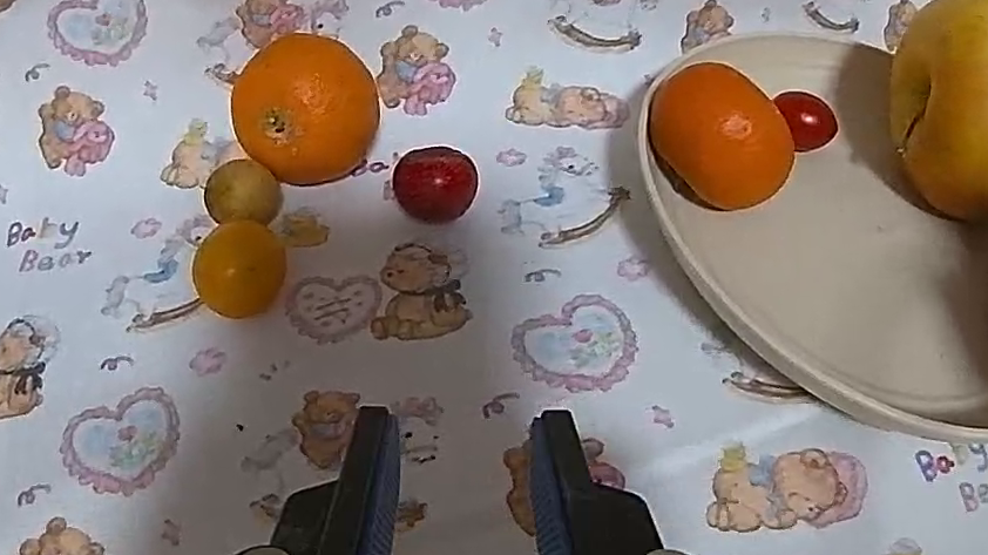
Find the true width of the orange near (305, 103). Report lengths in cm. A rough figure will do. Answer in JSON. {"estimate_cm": 5}
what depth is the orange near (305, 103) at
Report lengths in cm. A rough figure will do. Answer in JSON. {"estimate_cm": 22}
